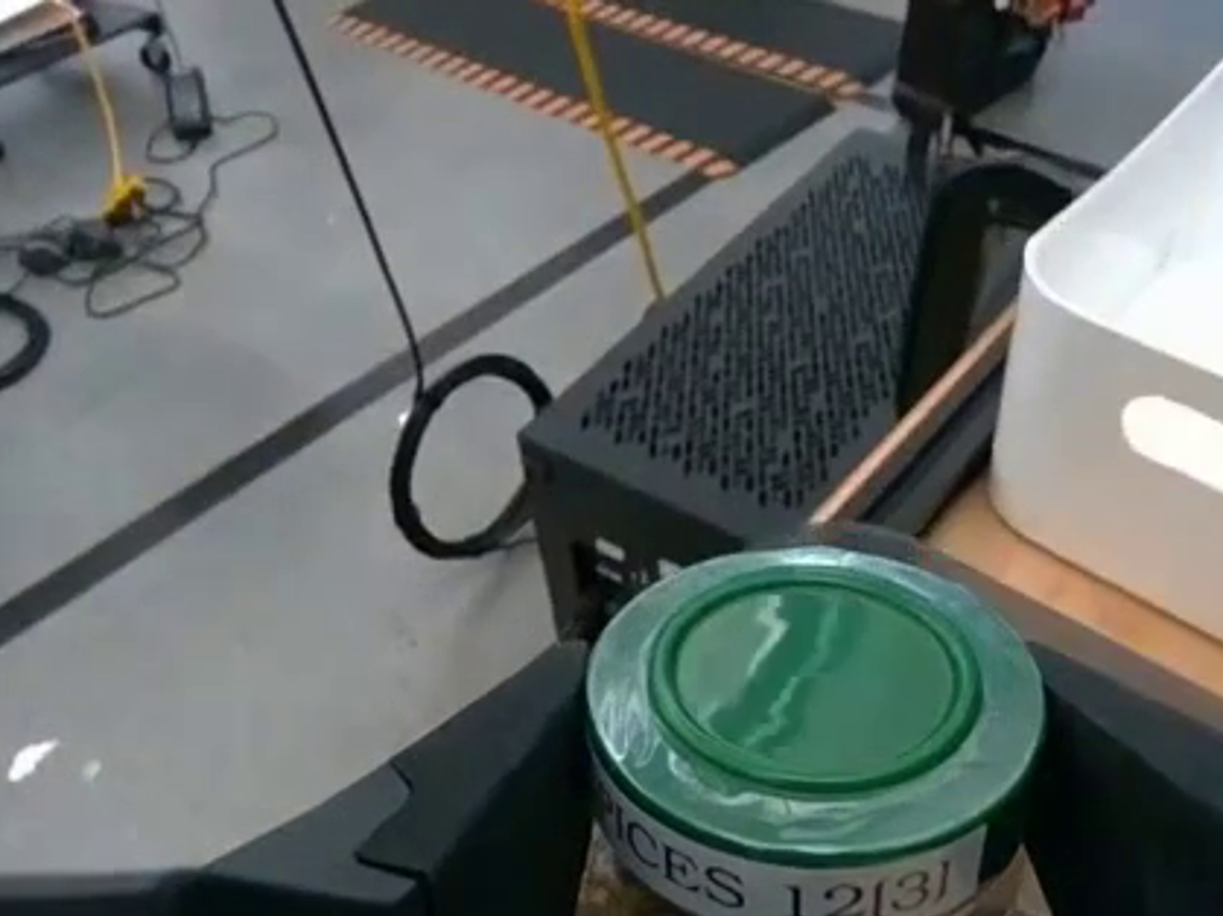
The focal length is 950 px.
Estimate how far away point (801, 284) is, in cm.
82.9
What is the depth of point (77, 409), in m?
1.579
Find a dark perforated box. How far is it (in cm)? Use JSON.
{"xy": [707, 433], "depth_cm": 70.2}
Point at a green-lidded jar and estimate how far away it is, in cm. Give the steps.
Location: (818, 684)
Edges: (593, 751), (1034, 751)
Size in the image = 1034 - 593 = 441 px
Real size: about 3.8 cm
Depth = focal length * real size / size in the image = 950 * 3.8 / 441 = 8.2 cm
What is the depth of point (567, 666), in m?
0.098
